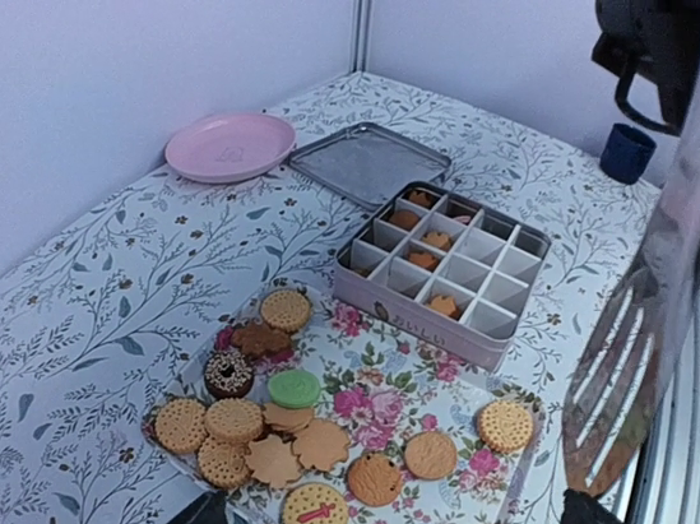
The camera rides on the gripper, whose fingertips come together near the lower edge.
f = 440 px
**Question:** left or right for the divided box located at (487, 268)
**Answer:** Right

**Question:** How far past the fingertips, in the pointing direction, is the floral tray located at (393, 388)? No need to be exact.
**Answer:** Roughly 24cm

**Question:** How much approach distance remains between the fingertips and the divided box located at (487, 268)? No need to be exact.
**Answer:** Roughly 33cm

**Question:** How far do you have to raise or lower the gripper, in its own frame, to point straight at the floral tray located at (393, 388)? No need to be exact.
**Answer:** 14cm down

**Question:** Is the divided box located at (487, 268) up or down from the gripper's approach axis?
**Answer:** Down

